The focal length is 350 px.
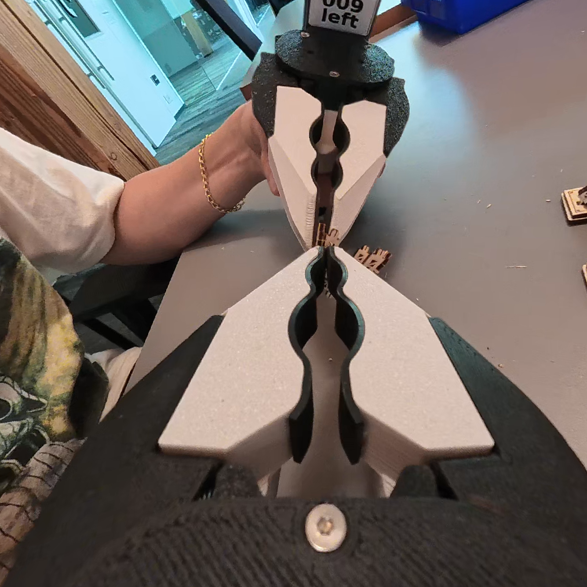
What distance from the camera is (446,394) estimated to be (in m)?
0.071

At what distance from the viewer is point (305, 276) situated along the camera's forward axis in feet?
0.367

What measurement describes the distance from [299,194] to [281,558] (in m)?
0.139

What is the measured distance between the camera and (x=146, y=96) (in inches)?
166.82

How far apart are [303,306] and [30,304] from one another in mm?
332

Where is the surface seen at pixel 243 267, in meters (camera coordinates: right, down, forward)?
(-0.041, -0.023, 0.311)

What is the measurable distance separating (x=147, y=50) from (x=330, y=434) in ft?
18.798

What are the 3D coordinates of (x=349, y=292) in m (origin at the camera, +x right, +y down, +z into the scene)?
(0.017, -0.001, 0.103)

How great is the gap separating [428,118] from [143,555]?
0.381 metres

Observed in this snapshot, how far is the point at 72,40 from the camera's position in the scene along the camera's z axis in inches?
138.65

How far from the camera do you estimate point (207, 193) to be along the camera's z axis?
0.344 meters

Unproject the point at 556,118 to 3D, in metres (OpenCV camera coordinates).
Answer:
(0.199, -0.132, 0.242)

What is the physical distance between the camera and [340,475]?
161 mm

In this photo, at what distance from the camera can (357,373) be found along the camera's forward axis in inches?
3.06

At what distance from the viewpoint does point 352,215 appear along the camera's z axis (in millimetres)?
164

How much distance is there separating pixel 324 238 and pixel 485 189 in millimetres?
150

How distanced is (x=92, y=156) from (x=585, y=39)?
2.772 ft

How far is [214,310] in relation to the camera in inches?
11.42
